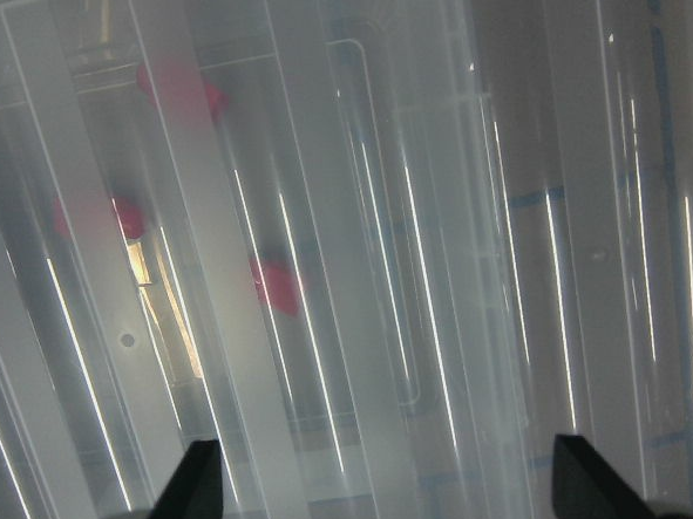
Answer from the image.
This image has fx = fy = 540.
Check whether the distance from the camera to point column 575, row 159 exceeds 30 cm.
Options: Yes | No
Yes

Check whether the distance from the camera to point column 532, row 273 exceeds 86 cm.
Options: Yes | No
No

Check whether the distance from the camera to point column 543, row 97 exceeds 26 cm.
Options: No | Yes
Yes

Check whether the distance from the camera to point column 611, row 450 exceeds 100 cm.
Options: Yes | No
No

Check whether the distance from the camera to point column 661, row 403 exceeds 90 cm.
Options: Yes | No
No

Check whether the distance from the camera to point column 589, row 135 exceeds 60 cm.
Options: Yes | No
No

